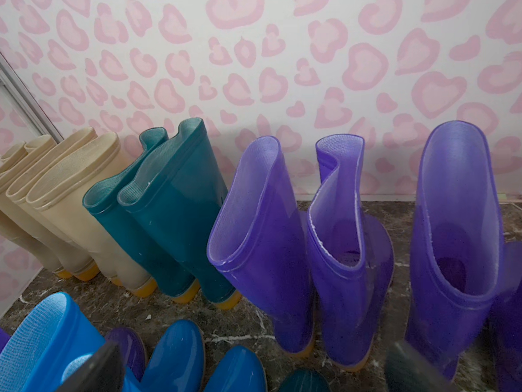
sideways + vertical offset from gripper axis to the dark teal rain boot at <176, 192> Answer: Left by 9.9 cm, down by 8.8 cm.
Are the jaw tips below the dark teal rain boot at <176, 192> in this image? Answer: Yes.
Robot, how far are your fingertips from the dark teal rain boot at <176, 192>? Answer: Roughly 30.5 cm.
